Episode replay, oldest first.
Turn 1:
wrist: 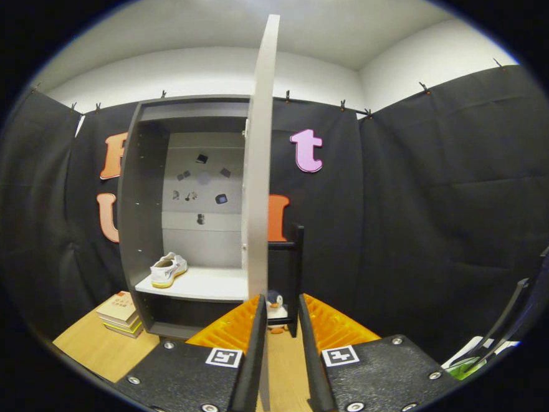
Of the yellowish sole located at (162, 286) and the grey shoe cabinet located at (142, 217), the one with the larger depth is the grey shoe cabinet.
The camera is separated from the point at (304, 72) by 1.260 m.
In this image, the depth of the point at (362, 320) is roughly 1.021 m.
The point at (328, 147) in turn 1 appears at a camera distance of 1.095 m.
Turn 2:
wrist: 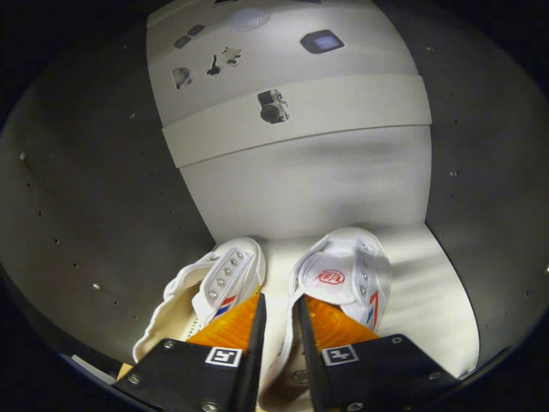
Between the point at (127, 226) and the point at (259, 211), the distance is 0.170 m.
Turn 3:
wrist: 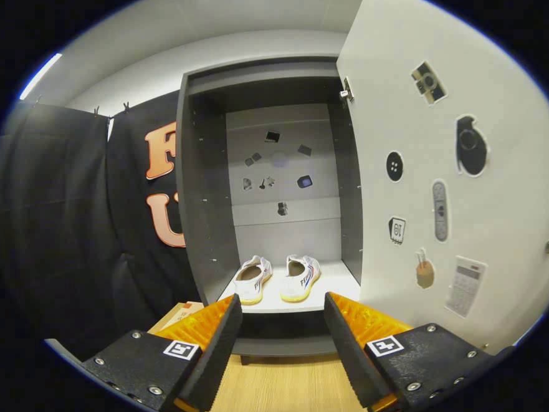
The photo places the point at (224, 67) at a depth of 0.340 m.
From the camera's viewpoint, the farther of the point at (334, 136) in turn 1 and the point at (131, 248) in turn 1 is the point at (334, 136) in turn 1.
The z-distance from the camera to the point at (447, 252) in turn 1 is 0.675 m.
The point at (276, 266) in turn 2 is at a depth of 0.247 m.
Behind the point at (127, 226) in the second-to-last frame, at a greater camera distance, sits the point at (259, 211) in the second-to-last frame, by 0.097 m.
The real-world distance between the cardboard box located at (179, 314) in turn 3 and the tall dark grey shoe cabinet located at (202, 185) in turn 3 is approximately 0.595 m.
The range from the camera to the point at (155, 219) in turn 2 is 0.220 m.
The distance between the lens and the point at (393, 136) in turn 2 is 0.181 m.
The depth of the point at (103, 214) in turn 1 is 0.704 m.
